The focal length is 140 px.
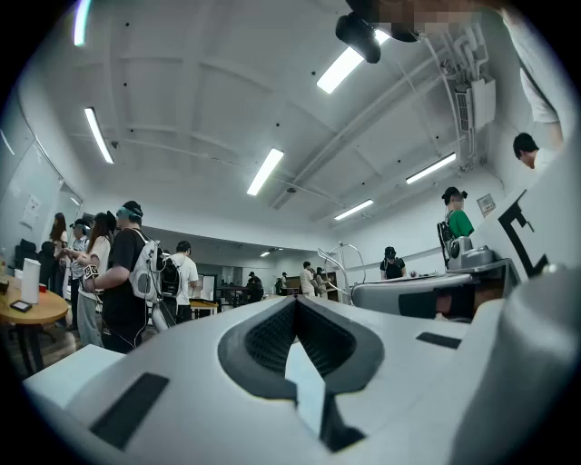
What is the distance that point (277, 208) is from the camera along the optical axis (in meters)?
4.16

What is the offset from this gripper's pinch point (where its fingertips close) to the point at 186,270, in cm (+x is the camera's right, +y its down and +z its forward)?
(-130.8, 44.3, 129.3)

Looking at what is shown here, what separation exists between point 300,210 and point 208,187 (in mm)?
2856

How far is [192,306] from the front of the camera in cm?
153.3

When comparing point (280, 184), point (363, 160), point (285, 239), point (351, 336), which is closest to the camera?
point (351, 336)

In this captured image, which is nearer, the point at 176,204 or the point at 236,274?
the point at 176,204

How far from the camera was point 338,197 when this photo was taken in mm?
3911

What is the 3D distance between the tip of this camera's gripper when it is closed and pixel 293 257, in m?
5.33

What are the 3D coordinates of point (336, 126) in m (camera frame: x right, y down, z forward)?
(0.808, -1.906, 2.116)

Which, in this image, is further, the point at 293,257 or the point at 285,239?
the point at 293,257

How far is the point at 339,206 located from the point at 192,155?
167.14 inches

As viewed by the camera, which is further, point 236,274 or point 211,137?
point 236,274

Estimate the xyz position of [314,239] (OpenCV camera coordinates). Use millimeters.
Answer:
(778, 334, 4785)

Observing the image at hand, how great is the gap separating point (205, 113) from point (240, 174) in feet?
5.06

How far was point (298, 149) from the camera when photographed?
8.497ft

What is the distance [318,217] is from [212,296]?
390.8 centimetres

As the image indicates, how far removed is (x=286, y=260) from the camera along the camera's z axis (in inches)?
211.64

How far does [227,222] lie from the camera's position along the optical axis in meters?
3.39

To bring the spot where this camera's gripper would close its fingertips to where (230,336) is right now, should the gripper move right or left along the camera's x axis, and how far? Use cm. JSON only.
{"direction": "left", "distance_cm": 3.9}

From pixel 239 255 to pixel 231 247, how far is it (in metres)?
0.42

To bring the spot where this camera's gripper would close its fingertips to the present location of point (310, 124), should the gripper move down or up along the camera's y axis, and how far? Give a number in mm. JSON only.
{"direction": "up", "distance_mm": 1956}

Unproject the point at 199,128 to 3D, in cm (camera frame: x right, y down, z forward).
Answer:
(-176.7, -192.5, 194.6)

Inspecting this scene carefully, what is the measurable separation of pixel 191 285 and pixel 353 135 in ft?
11.70

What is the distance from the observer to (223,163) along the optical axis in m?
2.24

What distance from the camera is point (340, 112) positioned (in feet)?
6.11

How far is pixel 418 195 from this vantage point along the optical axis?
10.758 feet

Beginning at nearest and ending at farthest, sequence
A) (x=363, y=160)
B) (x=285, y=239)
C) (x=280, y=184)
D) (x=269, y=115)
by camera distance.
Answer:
(x=269, y=115) < (x=363, y=160) < (x=280, y=184) < (x=285, y=239)
